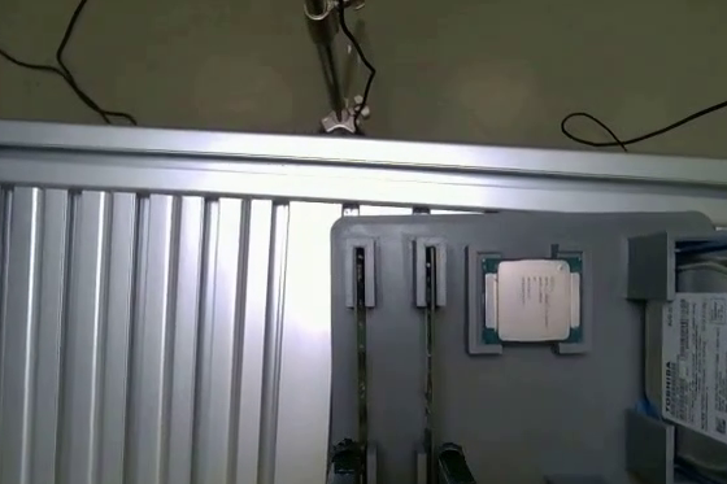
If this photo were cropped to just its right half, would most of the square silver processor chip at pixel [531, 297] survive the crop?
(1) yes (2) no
(1) yes

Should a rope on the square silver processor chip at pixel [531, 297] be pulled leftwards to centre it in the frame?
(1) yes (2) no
(1) yes

